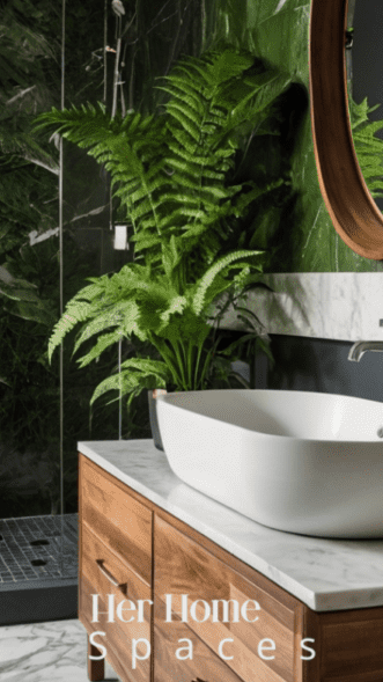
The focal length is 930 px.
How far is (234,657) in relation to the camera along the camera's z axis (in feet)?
4.04

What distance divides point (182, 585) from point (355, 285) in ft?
2.28

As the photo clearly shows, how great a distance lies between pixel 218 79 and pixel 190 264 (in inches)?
17.8

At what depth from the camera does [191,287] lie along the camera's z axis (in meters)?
2.16

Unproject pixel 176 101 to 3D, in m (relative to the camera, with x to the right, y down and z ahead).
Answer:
(-0.04, -0.68, 2.63)

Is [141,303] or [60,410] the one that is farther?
[60,410]

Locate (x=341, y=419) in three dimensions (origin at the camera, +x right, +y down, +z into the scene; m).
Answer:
(0.27, 0.14, 1.65)

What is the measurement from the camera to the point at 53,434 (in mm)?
3178

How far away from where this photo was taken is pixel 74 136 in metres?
2.20

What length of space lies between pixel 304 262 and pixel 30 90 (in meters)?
1.43

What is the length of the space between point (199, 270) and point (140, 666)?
975mm

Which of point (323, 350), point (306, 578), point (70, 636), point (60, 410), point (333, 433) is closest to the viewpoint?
point (306, 578)

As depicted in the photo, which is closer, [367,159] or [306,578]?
[306,578]

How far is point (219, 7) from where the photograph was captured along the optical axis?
2.59m

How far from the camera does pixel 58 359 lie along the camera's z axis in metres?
3.19

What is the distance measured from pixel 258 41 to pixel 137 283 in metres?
0.71

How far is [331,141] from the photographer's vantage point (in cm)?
190

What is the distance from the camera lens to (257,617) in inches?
45.1

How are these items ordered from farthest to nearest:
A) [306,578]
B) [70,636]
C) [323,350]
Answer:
[70,636] → [323,350] → [306,578]

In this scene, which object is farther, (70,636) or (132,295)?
(70,636)

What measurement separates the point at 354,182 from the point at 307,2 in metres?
0.47

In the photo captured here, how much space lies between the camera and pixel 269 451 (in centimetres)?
116

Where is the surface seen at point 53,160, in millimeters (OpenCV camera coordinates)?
(-462, -607, 3110)
